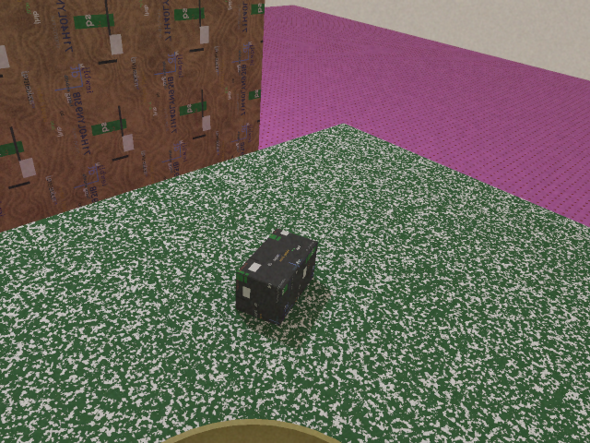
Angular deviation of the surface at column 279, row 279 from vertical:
90 deg
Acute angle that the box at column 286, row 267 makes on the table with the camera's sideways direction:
65 deg
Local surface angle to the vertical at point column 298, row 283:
0 deg
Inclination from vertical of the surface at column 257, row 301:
0 deg
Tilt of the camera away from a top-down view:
57 deg
